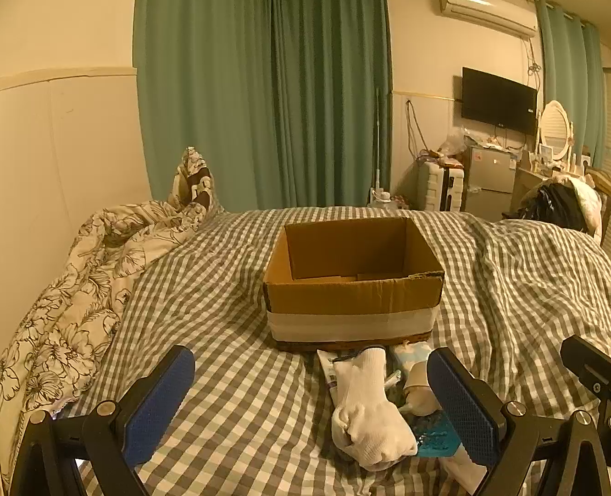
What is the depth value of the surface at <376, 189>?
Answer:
2311 millimetres
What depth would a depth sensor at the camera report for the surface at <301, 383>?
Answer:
305 millimetres
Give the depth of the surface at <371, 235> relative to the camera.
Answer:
480 millimetres
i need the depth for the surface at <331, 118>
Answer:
2153 millimetres
